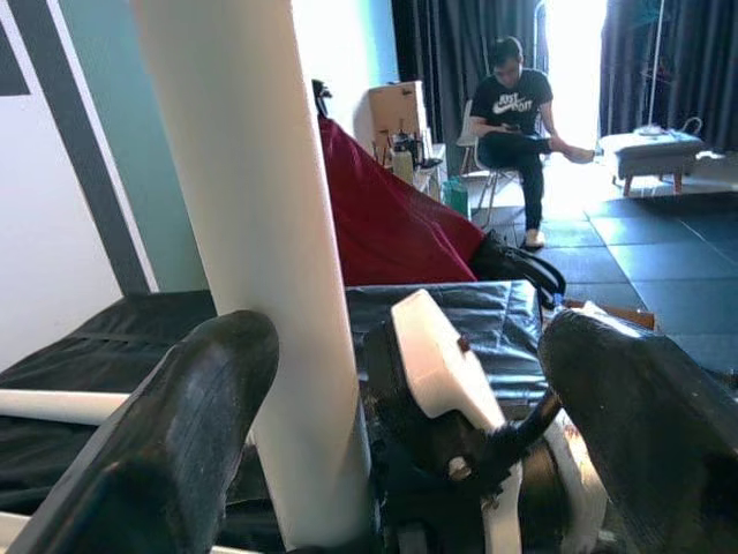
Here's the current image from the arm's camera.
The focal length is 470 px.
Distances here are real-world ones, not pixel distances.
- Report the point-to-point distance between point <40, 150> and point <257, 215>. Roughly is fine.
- ~89 cm.
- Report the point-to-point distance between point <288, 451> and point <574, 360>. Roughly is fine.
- ~8 cm.
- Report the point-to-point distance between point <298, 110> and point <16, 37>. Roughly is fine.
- ~93 cm.
